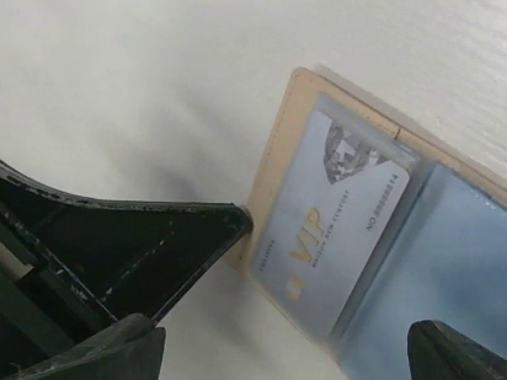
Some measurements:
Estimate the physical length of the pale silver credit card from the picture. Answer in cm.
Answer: 9 cm.
